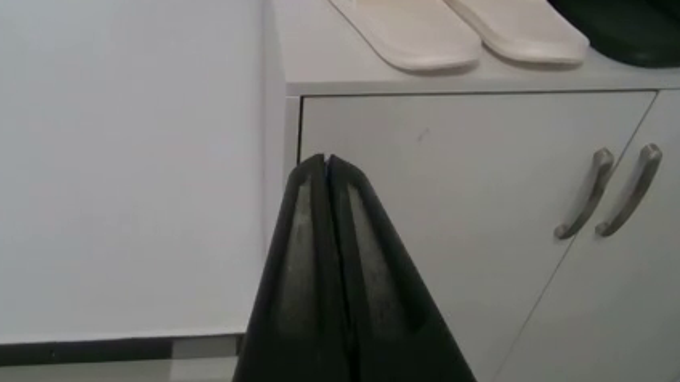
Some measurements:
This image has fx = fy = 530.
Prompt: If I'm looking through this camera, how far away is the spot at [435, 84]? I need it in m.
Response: 0.305

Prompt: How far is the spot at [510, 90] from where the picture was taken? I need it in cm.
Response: 31.9

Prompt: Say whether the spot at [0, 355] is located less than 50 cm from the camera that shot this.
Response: no

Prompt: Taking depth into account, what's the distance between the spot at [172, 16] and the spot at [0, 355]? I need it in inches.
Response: 24.9

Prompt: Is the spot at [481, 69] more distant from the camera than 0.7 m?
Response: no

